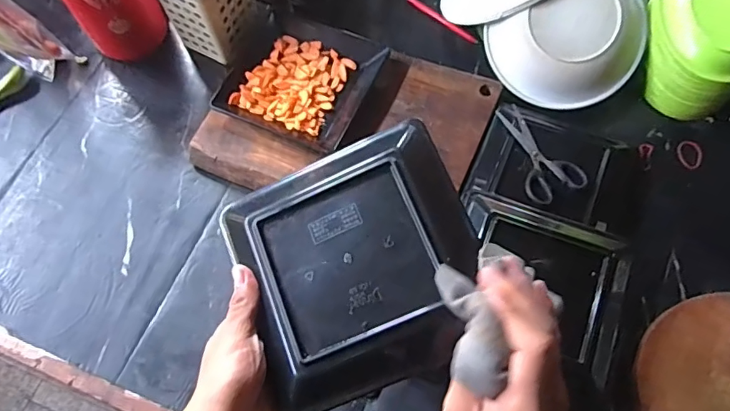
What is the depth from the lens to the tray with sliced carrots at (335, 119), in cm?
71.9
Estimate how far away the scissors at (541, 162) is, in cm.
65.0
